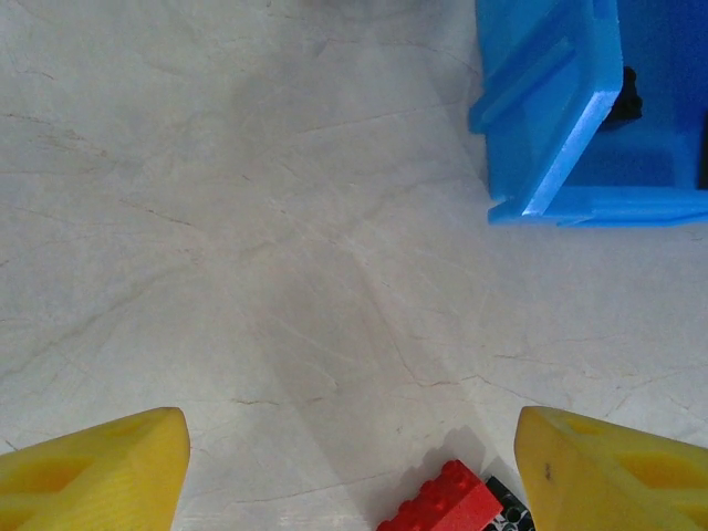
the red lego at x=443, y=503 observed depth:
8.6 inches.
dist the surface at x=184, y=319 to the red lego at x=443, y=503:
6.5 inches.
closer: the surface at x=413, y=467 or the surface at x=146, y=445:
The surface at x=146, y=445.
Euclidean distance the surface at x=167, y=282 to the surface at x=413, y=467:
6.7 inches.
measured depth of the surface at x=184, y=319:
9.2 inches.
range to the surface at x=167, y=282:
9.2 inches.
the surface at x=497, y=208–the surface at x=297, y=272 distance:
4.4 inches.
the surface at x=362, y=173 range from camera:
9.9 inches.
